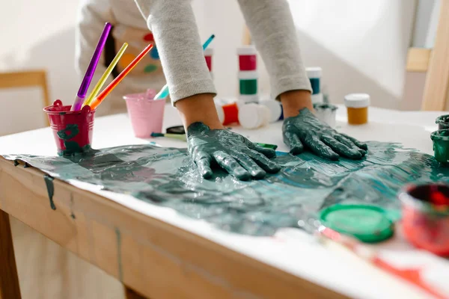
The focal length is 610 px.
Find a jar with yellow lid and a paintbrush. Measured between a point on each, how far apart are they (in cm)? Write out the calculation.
Jar with yellow lid: at (357, 108), depth ≈ 97.2 cm
Paintbrush: at (90, 69), depth ≈ 79.3 cm
Gap in the image plane ≈ 38.8 cm
Depth gap = 97.2 − 79.3 = 17.9 cm
Straight-line distance = √(gap in the image plane² + depth gap²) = √(38.8² + 17.9²) = 42.7 cm
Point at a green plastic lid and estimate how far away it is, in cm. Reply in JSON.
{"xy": [358, 221], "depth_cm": 57.9}
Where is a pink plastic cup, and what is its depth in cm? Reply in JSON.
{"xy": [71, 128], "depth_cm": 81.8}
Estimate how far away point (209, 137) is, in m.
0.764
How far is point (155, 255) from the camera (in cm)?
60.4
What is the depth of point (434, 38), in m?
1.185
